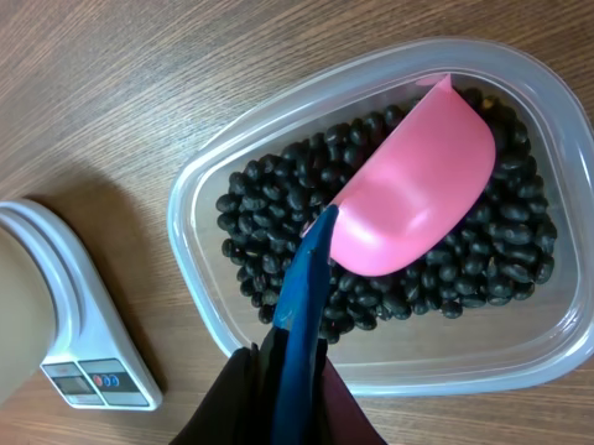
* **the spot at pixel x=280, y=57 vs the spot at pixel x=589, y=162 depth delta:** 99 mm
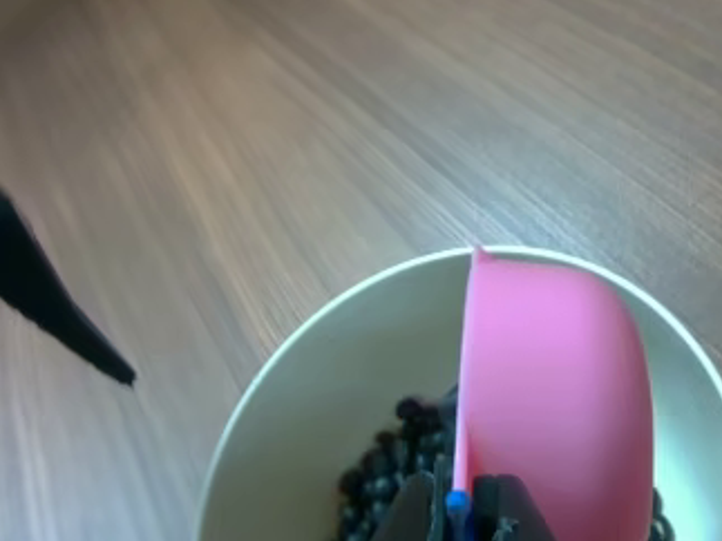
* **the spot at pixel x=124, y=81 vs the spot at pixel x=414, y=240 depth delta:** 242 mm
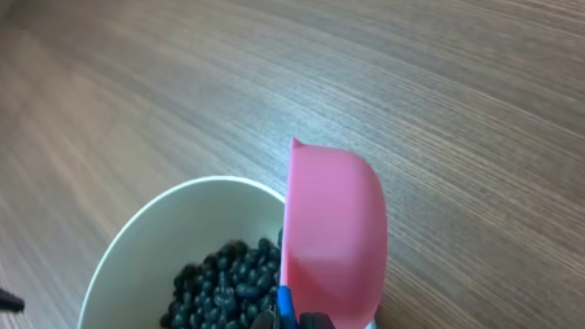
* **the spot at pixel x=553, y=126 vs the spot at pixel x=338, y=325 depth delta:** 146 mm
